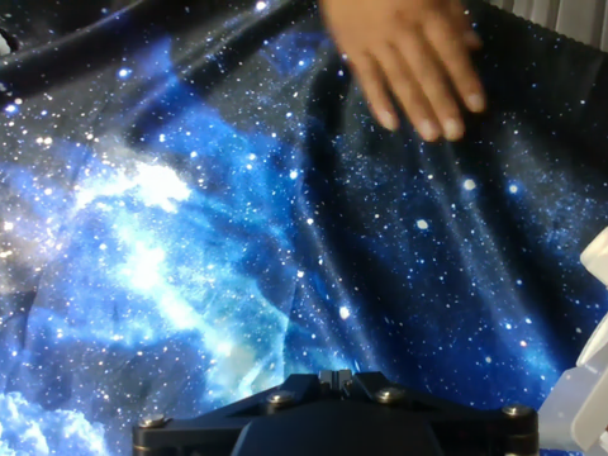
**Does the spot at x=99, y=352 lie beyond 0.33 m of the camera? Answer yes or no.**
yes

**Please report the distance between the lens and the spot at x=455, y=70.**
around 0.409 m

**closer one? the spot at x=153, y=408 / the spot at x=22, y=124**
the spot at x=153, y=408

